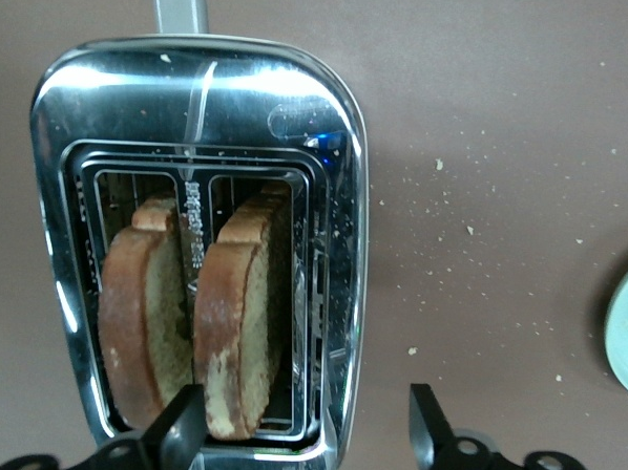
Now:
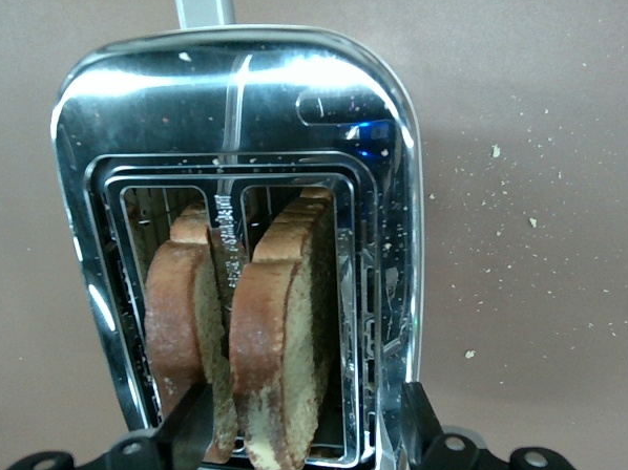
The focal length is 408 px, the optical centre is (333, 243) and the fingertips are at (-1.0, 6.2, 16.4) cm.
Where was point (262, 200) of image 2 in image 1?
[226, 193]
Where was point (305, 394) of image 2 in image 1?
[259, 368]
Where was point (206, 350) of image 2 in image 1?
[155, 329]
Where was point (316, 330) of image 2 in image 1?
[271, 313]
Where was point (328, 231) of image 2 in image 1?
[285, 224]
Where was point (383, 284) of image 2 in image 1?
[332, 268]
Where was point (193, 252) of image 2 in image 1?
[150, 236]
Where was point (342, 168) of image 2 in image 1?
[300, 164]
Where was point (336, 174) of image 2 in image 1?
[294, 169]
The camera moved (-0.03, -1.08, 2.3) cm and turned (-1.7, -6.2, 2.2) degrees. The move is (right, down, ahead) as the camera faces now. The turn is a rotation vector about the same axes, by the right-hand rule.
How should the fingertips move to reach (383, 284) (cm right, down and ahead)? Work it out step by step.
Same point in image 1: (332, 268)
Lens distortion: small
With the camera's turn undone = (332, 268) rotated by (1.7, 6.2, -2.2) degrees = (377, 255)
Parallax in y = 255 - 284 = -29 px
Pixels from centre = 255 - 243 = 12 px
Depth = (focal length * move down - pixels from centre * move ahead) / parallax = (408 * (-1.08) - 12 * 2.3) / (-29) = (-440.64 - 27.6) / (-29) = -468.24 / (-29) = 16.1 cm
Right of the camera = (x - centre x) * depth / focal length = (383 - 333) * 16.1 / 408 = 2.0 cm
Down from the camera = (y - centre y) * depth / focal length = (284 - 243) * 16.1 / 408 = 1.6 cm
Offset = (right, down, depth) - fingertips = (2.0, 1.6, 16.1) - (-1.0, 6.2, 16.4) = (3.0, -4.6, -0.3) cm
Between the fingers? no
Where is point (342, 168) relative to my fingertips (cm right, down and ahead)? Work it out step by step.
Same point in image 1: (300, 164)
Lens distortion: small
With the camera's turn undone = (300, 164) rotated by (1.7, 6.2, -2.2) degrees = (341, 152)
Parallax in y = 152 - 168 = -16 px
Pixels from centre = 152 - 243 = -91 px
Depth = (focal length * move down - pixels from centre * move ahead) / parallax = (408 * (-1.08) - (-91) * 2.3) / (-16) = (-440.64 - (-209.3)) / (-16) = -231.34 / (-16) = 14.5 cm
Right of the camera = (x - centre x) * depth / focal length = (342 - 333) * 14.5 / 408 = 0.3 cm
Down from the camera = (y - centre y) * depth / focal length = (168 - 243) * 14.5 / 408 = -2.7 cm
Offset = (right, down, depth) - fingertips = (0.3, -2.7, 14.5) - (-1.0, 6.2, 16.4) = (1.3, -8.9, -1.9) cm
Between the fingers? no
